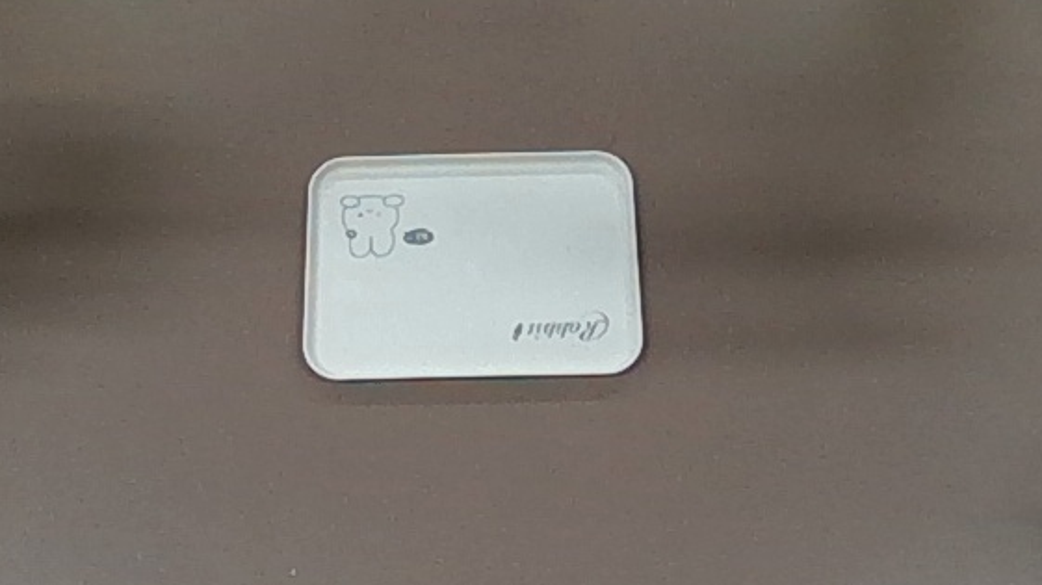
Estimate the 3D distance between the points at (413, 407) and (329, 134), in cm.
28.6
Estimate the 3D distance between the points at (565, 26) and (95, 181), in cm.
48.6
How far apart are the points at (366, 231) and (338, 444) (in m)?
0.205
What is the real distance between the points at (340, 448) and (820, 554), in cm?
42.2
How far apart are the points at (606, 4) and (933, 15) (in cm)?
32.5
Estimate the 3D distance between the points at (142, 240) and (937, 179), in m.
0.755
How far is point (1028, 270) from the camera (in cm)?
112.6
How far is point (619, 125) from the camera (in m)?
1.186
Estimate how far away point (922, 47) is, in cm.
121.4
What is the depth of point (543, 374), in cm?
109.7
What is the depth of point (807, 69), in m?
1.207
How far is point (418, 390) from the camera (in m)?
1.099
